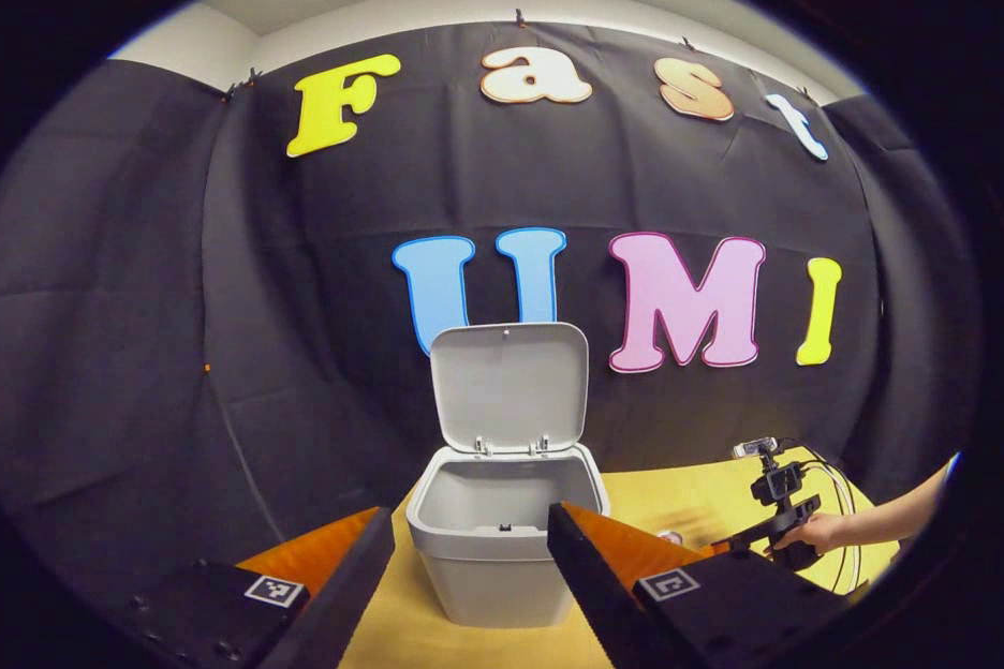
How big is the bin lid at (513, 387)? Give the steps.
True span: about 20.1 cm
Edge pixels: (434, 392), (586, 383)
Apparent span = sqrt((586 - 434)^2 + (392 - 383)^2) = 152 px
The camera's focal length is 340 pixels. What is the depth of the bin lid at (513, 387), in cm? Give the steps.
Depth = focal length * true span / apparent span = 340 * 20.1 / 152 = 45.0 cm
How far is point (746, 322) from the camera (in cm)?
54.4
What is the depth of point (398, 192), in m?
0.617
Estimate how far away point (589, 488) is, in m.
0.383
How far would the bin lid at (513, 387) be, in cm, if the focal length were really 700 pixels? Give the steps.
Depth = focal length * true span / apparent span = 700 * 20.1 / 152 = 92.6 cm
